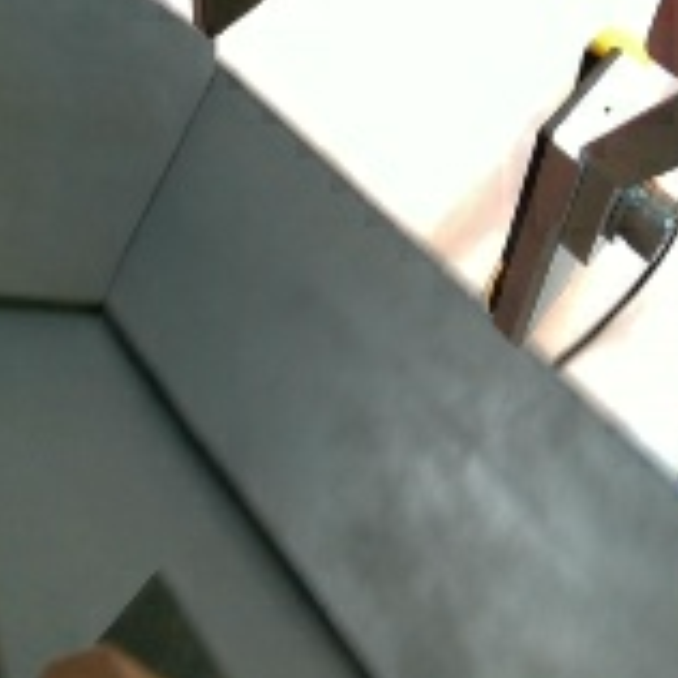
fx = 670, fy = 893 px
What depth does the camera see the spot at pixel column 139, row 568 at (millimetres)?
341 mm
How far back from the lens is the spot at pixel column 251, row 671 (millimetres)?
339 mm
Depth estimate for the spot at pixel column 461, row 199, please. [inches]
24.0 in
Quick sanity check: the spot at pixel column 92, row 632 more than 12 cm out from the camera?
yes
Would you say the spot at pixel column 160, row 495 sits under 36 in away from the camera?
yes
